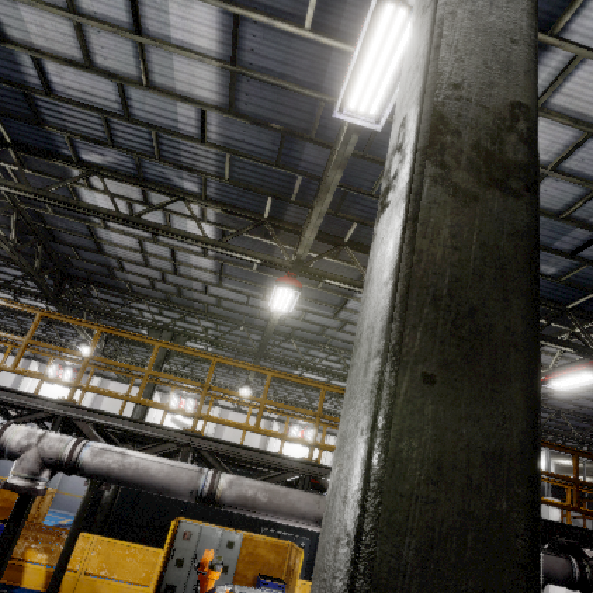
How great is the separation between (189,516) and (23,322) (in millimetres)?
14588

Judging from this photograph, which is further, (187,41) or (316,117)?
(316,117)

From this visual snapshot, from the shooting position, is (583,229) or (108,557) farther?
(108,557)

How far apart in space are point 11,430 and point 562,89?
8.91 m

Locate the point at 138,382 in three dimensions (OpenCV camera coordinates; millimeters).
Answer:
(-10492, 5743, 30369)

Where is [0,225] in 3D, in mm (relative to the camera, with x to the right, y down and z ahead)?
(-9050, -2188, 14015)

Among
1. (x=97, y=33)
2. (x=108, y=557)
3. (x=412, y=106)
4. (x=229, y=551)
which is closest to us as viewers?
(x=412, y=106)

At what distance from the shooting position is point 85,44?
276 inches

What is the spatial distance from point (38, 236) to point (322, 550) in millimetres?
15065

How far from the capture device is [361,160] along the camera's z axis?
26.2 feet

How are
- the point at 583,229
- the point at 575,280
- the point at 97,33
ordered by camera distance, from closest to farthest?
the point at 97,33
the point at 583,229
the point at 575,280

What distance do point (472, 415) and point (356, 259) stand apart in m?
9.25

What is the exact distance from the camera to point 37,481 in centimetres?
633

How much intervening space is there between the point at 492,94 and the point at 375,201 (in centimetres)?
752

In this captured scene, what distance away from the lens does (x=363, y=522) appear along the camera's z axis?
3.31 feet

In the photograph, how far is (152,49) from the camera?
6.85m

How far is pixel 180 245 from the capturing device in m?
12.6

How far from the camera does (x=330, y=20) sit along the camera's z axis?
5.78 m

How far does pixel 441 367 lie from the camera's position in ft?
3.73

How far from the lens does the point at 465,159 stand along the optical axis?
142 centimetres

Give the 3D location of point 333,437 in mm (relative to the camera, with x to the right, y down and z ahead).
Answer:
(2612, 9686, 30978)

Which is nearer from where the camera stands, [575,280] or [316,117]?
[316,117]

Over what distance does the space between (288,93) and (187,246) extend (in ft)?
21.4
